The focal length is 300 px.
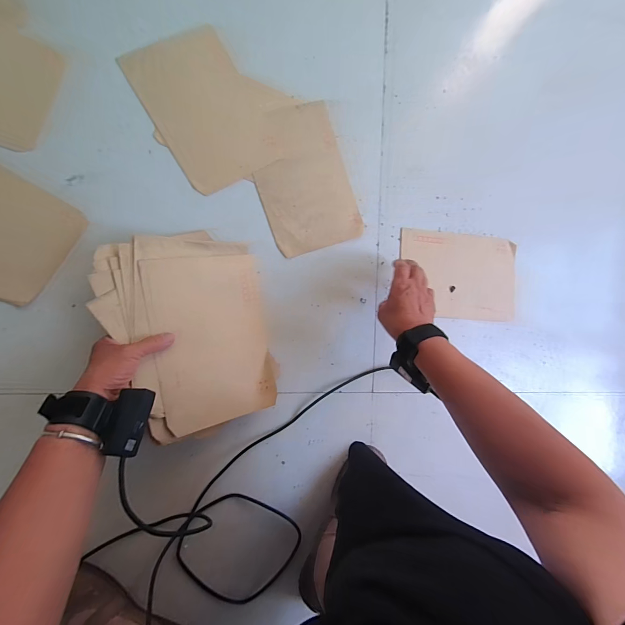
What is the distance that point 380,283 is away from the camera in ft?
1.771

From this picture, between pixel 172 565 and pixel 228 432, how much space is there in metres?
0.199

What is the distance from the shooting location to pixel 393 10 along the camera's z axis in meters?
0.563

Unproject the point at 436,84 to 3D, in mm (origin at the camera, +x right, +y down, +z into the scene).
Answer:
(233, -428, 572)

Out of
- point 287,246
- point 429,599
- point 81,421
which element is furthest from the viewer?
point 287,246

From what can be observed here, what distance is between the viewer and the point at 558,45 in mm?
803

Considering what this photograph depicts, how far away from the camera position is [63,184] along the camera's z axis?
44.8 centimetres

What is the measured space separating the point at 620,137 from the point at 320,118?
2.732ft

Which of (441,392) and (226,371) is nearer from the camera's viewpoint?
(441,392)

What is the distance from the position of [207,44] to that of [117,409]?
554mm

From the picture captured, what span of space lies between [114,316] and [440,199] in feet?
1.846

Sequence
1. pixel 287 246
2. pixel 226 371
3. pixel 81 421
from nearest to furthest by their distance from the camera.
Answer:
1. pixel 81 421
2. pixel 226 371
3. pixel 287 246

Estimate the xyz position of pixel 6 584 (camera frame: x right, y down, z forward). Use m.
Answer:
(-0.228, 0.202, 0.227)

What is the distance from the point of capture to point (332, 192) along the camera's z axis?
523mm

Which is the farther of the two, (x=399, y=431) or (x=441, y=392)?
(x=399, y=431)

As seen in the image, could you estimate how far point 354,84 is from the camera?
1.769ft

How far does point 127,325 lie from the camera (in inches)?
15.67

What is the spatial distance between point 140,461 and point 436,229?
60.6 centimetres

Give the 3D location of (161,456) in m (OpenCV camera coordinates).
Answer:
(-0.219, 0.209, 0.444)

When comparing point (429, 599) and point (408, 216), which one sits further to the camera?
point (408, 216)

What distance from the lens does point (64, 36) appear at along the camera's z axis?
0.470 metres

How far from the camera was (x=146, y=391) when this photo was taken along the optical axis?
0.346 metres

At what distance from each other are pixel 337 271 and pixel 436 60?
0.451m
